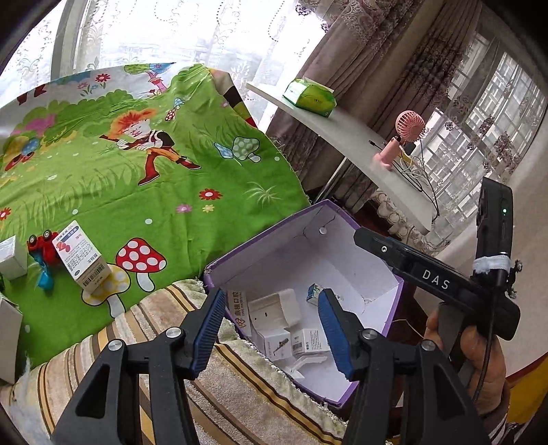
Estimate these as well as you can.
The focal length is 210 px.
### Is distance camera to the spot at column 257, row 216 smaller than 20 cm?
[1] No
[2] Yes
[1] No

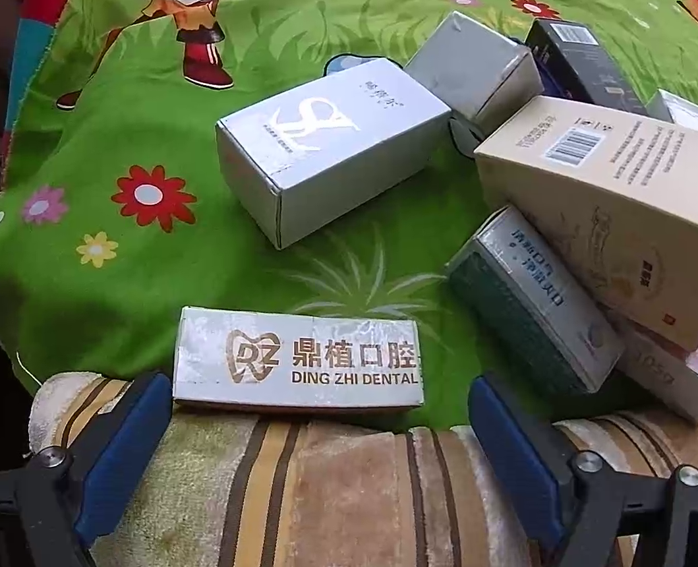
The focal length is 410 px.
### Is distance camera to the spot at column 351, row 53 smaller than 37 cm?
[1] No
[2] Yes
[2] Yes

